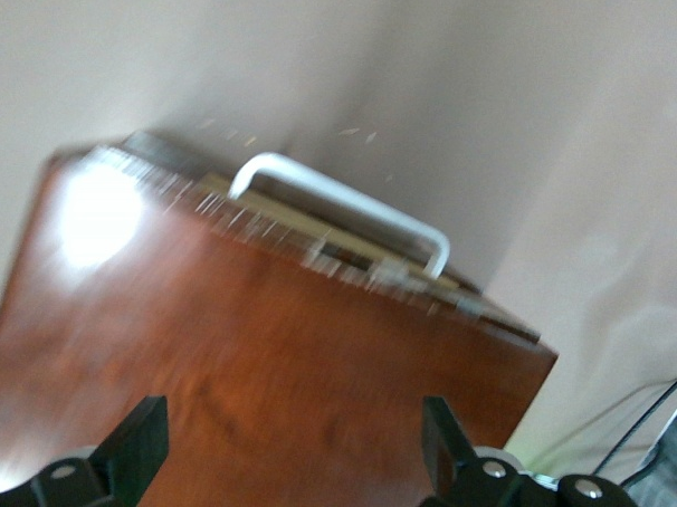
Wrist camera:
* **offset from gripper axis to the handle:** 23 mm left, 103 mm up.
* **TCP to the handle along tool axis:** 134 mm.
